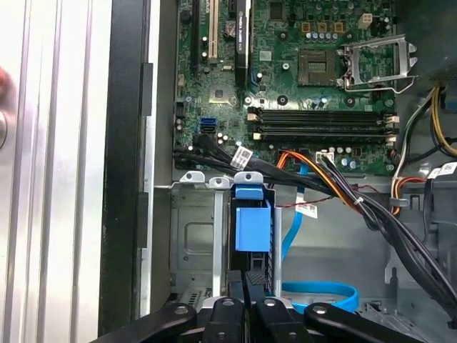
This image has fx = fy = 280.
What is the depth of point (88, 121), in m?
0.34
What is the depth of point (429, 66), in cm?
26.9
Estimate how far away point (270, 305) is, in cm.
11.3
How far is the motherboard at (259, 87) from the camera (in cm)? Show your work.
Real span ≈ 22.5 cm
Opposite edges: (176, 87), (382, 87)
Span in pixels = 382 - 176 = 206 px
Distance = focal length × real span / span in pixels = 280 × 22.5 / 206 = 30.6 cm
